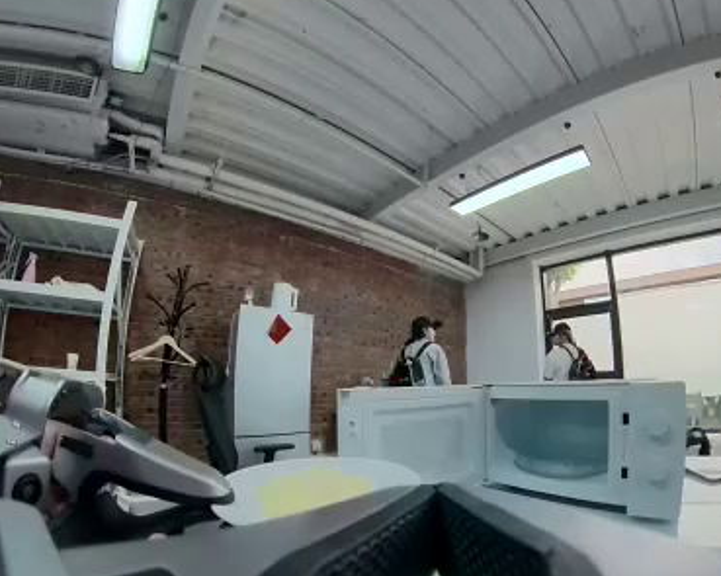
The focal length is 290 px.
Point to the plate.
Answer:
(301, 489)

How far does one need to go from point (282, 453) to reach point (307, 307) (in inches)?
51.48

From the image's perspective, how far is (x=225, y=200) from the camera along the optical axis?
235.6 cm

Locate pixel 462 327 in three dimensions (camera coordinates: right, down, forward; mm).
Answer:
(1334, 501, 3722)

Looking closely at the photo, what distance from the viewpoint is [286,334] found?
1887mm

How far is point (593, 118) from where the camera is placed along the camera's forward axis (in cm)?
150.1

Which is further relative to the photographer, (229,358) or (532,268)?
(532,268)

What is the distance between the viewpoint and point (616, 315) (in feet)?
7.467

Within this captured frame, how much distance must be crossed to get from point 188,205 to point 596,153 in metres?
3.173

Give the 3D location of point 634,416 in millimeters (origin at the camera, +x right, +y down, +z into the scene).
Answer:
(413, 188, 297)

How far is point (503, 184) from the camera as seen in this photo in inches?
73.86

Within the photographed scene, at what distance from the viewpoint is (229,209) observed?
2.492 metres

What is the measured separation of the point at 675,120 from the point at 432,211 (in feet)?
7.315

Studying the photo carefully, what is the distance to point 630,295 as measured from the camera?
221.7 cm

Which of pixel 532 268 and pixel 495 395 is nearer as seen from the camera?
pixel 495 395

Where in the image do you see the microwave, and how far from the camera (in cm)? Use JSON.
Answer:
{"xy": [563, 442], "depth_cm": 58.4}

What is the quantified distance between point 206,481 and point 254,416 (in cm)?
171.7

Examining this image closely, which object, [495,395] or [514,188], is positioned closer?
[495,395]

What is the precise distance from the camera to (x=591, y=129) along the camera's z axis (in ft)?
5.216
